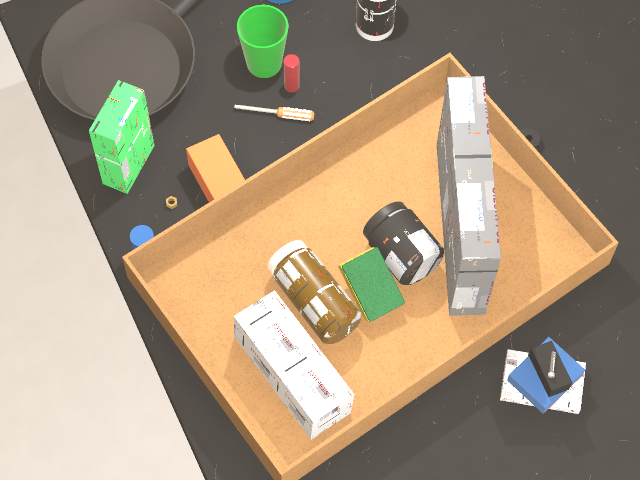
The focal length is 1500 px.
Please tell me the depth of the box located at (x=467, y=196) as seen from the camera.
About 6.8ft.
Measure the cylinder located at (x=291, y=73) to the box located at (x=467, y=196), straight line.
About 1.3ft apart.
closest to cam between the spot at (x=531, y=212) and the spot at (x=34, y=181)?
The spot at (x=531, y=212) is closer to the camera.
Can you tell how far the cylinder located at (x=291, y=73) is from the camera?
The cylinder located at (x=291, y=73) sits about 7.6ft away.
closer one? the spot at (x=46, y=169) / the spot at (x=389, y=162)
Looks like the spot at (x=389, y=162).
